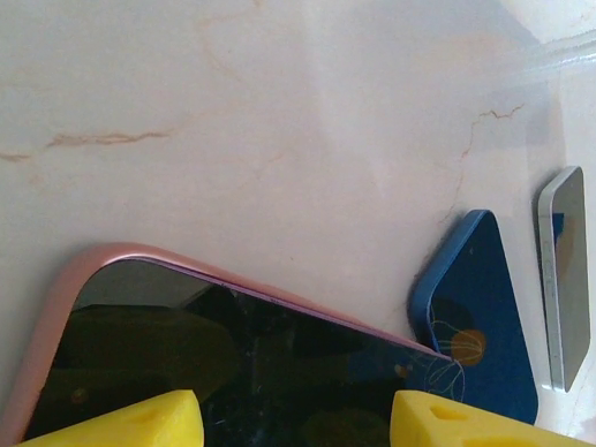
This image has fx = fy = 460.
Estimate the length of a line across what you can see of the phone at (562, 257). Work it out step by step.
Actual span ≈ 15.1 cm
Edge pixels: (559, 172), (569, 390)
Apparent span = √((569 - 559)² + (390 - 172)²) = 218 px
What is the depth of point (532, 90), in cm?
26.6
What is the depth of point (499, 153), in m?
0.24
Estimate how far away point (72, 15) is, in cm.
8.9
